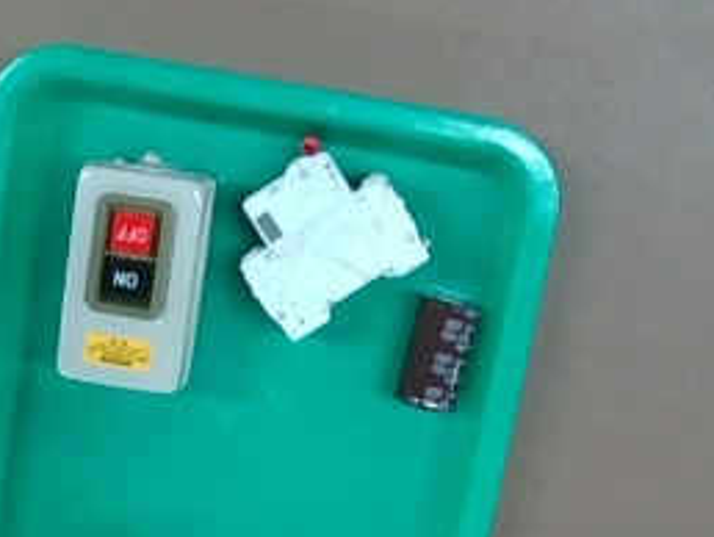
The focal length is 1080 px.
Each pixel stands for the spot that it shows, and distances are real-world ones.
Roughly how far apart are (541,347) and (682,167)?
0.105 m

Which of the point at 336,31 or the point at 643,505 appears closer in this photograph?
the point at 336,31

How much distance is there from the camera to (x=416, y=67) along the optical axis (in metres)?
0.502

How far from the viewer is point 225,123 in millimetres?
498

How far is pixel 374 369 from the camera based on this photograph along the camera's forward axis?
1.709 ft

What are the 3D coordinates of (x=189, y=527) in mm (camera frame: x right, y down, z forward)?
(-84, 130, 530)

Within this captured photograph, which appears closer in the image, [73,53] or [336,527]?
[73,53]

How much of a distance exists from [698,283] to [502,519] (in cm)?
14.7

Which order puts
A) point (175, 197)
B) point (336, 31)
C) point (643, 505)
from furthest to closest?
point (643, 505) > point (336, 31) > point (175, 197)

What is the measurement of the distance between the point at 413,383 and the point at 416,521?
0.080 meters

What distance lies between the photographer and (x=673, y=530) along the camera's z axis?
53.5cm

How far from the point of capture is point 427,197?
509 mm

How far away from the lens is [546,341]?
521mm

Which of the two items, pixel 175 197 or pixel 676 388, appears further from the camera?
pixel 676 388

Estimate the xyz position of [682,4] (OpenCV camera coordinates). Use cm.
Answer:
(14.6, -11.9, 50.2)

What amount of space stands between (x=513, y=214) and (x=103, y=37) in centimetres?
20.7

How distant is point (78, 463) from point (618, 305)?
0.274 metres

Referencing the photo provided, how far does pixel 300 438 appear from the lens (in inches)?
20.65

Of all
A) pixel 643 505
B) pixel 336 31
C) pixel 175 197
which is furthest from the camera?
pixel 643 505

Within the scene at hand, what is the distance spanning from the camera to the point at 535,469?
1.736ft

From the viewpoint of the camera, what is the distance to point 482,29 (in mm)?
501

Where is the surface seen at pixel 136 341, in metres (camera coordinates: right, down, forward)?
(-0.097, 0.033, 0.467)
